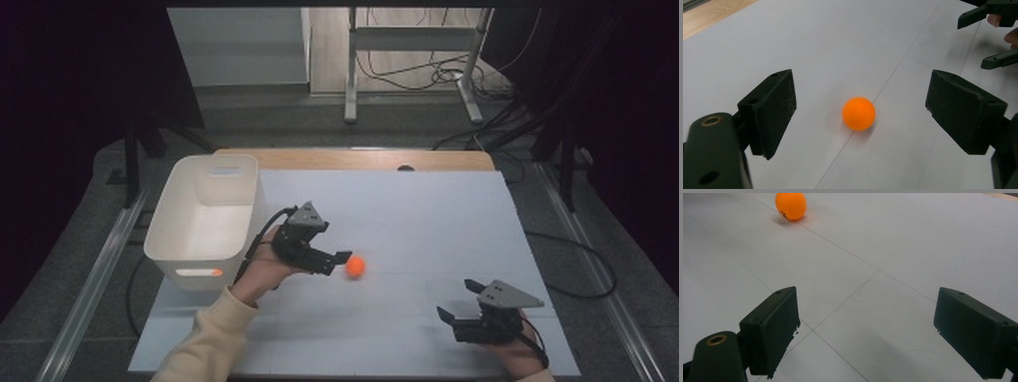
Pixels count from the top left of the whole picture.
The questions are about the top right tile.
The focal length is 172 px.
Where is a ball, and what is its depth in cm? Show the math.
Location: (859, 114)
Endpoints: (858, 97), (858, 131)
Size in pixels = 131 - 97 = 34 px
Real size ~ 3.9 cm
Depth = focal length * real size / size in pixels = 172 * 3.9 / 34 = 19.7 cm
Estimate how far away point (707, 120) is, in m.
0.066
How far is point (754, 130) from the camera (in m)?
0.071
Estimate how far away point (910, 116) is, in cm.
23.4
